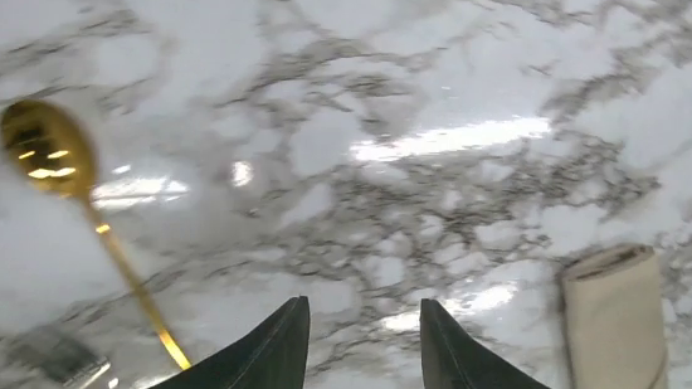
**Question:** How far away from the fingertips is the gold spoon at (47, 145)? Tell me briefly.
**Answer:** The gap from the gripper tips to the gold spoon at (47, 145) is around 20.8 centimeters.

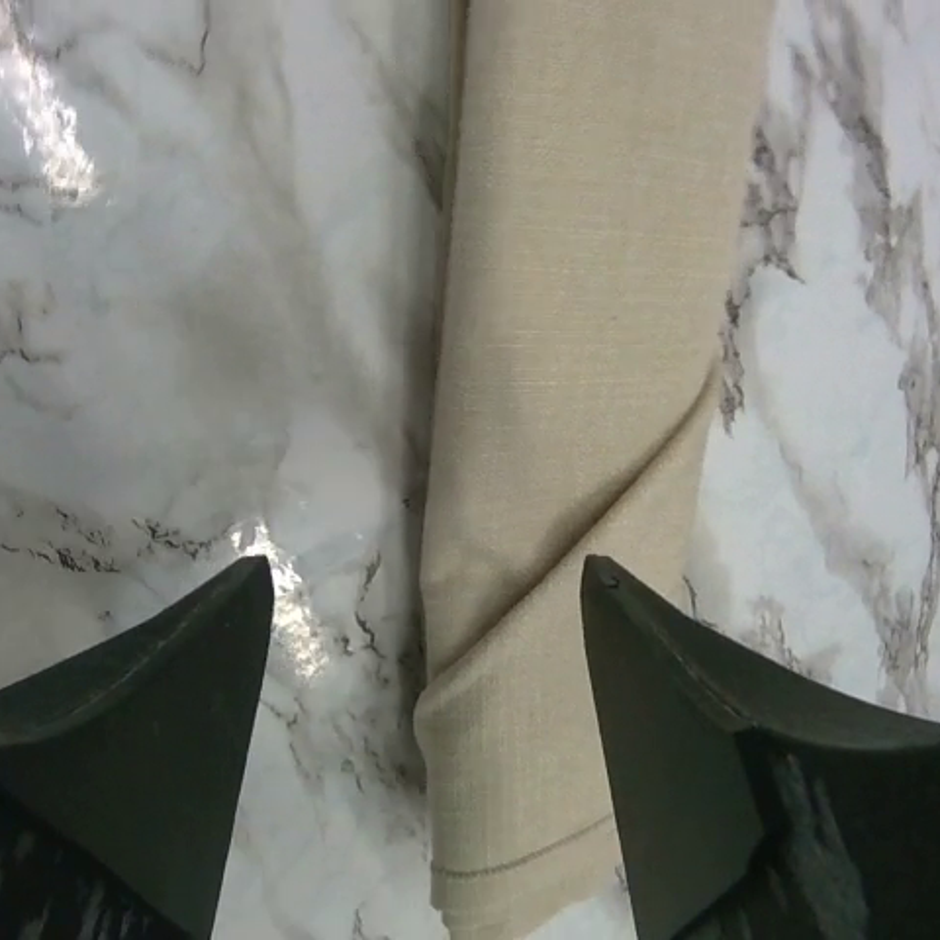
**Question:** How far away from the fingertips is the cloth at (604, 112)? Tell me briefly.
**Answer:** The gap from the gripper tips to the cloth at (604, 112) is around 10.6 centimeters.

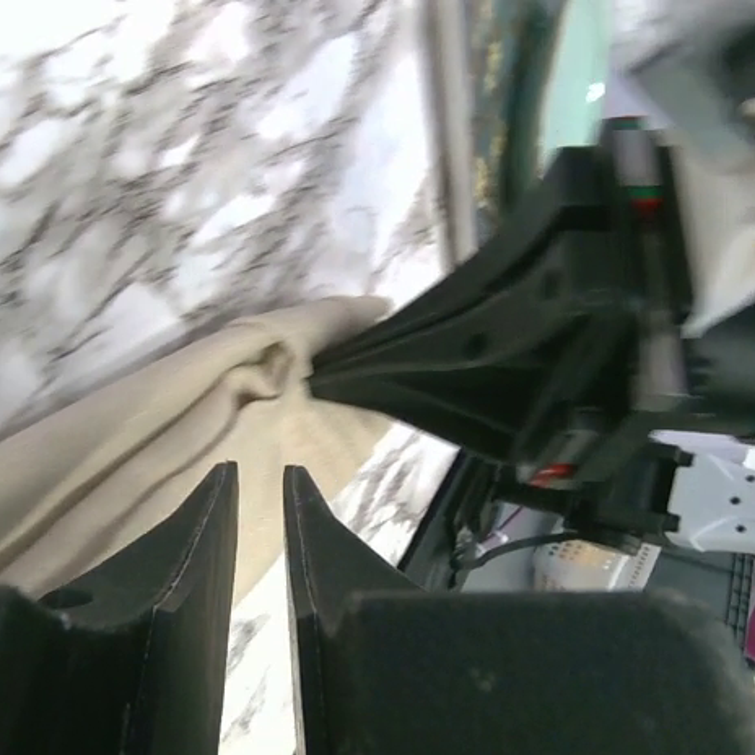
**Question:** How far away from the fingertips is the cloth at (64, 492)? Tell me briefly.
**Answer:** The gap from the gripper tips to the cloth at (64, 492) is around 5.1 centimeters.

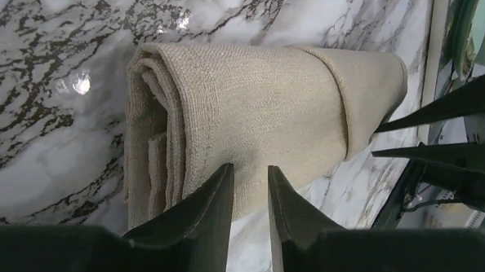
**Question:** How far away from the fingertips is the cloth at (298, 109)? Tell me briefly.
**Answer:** The gap from the gripper tips to the cloth at (298, 109) is around 3.7 centimeters.

